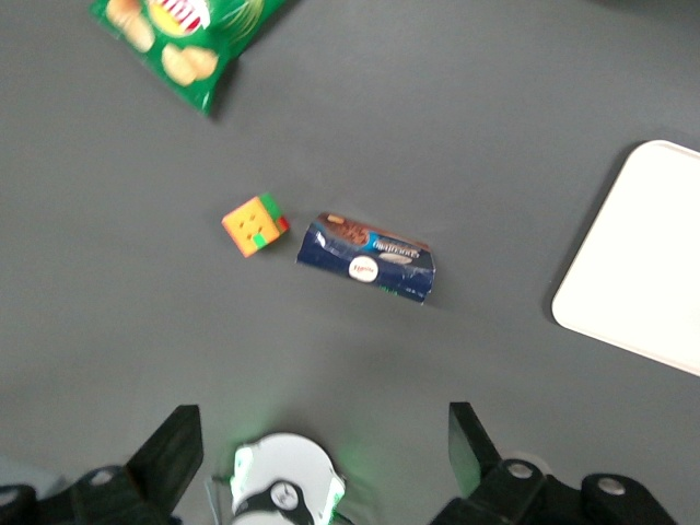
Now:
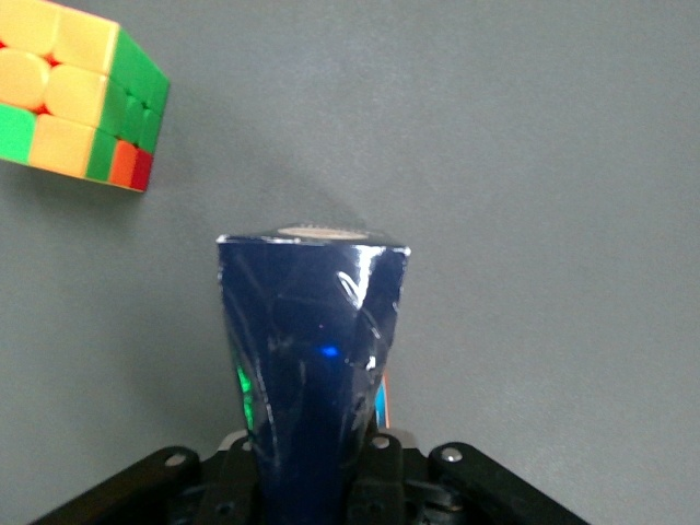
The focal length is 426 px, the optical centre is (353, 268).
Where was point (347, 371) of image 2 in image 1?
moved
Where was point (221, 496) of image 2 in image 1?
on the gripper
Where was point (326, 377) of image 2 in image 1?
moved
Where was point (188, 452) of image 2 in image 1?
on the gripper
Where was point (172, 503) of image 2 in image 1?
on the gripper
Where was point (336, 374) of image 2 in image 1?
moved
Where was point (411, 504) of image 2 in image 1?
on the gripper
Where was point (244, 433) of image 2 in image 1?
on the gripper
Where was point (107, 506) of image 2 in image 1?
on the gripper
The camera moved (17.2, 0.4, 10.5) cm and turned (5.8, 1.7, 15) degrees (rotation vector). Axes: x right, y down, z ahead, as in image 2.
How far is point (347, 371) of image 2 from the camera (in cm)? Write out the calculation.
In image 1: it moved, so can't triangulate
Estimated depth ≈ 8.9 cm
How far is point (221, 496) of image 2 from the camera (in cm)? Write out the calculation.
In image 1: it moves with the camera, so can't triangulate
Estimated depth ≈ 8.8 cm
